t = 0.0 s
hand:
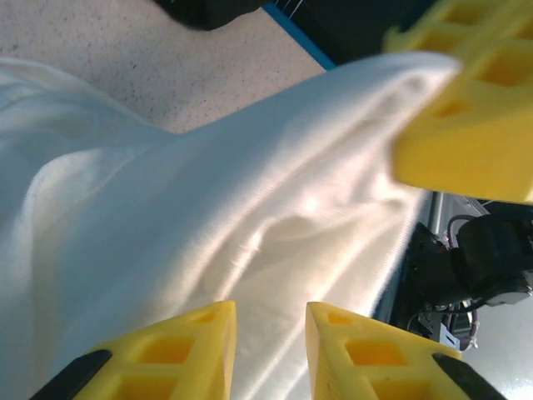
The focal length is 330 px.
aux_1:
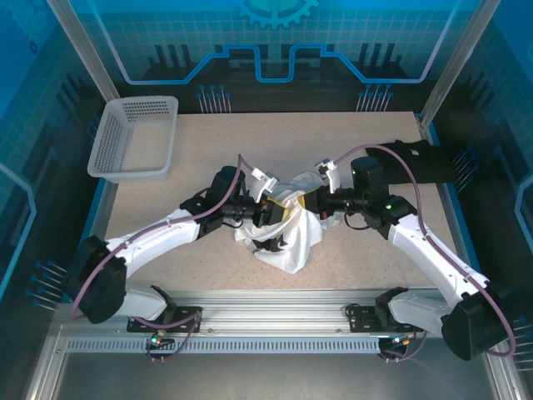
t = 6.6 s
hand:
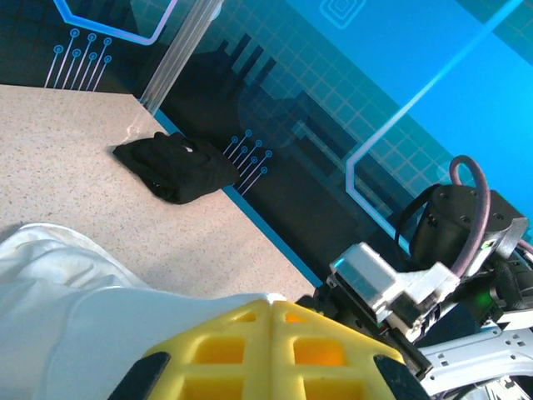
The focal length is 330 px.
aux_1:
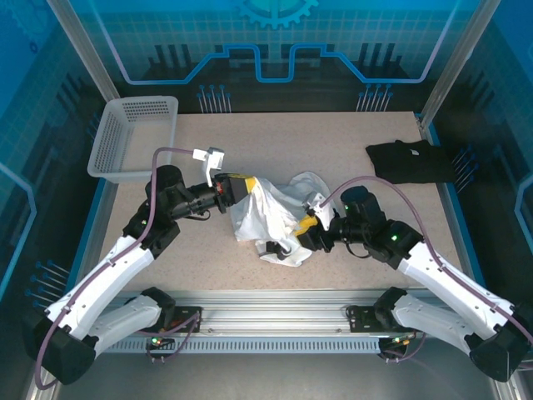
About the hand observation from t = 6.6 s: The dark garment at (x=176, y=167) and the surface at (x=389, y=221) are 19 inches apart.
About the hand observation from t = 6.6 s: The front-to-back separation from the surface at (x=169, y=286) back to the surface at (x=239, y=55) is 11 inches.
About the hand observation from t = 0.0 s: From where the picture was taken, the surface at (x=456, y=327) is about 17 inches away.
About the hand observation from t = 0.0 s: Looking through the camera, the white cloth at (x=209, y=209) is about 3 inches away.
